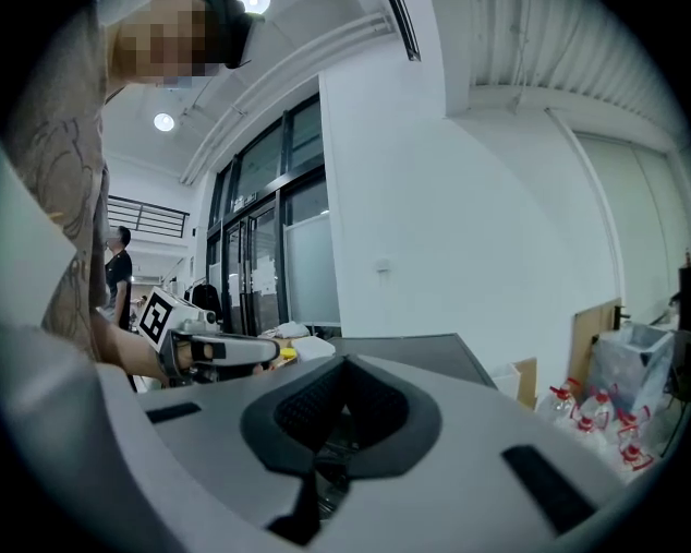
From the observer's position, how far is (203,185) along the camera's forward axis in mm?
3143

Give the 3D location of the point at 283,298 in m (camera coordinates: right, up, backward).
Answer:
(-0.765, -0.272, -1.967)

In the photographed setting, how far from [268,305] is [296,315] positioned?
53.3 centimetres

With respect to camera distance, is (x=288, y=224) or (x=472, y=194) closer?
(x=472, y=194)

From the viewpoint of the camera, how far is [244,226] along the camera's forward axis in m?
2.474

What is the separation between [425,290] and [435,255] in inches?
9.22

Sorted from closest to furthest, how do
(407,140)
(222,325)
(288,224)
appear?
1. (407,140)
2. (288,224)
3. (222,325)

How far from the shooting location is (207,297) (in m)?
2.454

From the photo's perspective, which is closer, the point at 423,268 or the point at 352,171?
the point at 423,268

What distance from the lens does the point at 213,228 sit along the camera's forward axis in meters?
3.057

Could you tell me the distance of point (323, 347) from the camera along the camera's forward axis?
40.1cm

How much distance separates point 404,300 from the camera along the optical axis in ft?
3.491

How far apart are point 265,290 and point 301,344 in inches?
79.06

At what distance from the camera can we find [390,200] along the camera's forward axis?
1.110 m

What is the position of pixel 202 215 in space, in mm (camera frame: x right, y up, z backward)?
(-3439, 1465, -3077)

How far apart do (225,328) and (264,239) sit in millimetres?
2021

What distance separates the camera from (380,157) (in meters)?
1.141

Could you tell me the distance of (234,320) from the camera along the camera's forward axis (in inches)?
102.18

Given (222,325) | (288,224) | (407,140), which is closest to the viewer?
(407,140)

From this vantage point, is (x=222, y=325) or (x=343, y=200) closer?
(x=343, y=200)

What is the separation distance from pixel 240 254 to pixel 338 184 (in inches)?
82.32

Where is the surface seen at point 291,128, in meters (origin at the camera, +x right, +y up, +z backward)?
(-0.995, 2.741, -2.348)

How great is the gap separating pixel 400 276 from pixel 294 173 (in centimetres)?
186.2
